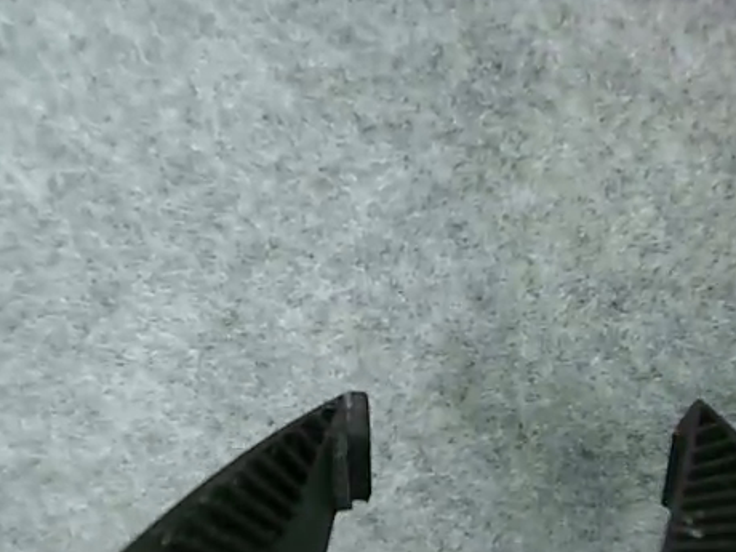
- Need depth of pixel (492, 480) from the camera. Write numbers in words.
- Fifteen centimetres.
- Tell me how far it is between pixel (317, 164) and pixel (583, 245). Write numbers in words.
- Five centimetres.
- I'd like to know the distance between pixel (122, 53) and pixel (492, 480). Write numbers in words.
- Eleven centimetres.
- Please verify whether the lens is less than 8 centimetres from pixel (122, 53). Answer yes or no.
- No.
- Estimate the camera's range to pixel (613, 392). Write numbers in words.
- Fifteen centimetres.
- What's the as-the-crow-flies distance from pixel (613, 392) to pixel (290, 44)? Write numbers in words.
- Nine centimetres.
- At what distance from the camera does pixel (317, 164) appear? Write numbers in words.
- Fourteen centimetres.
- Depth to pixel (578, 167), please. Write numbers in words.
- Fourteen centimetres.
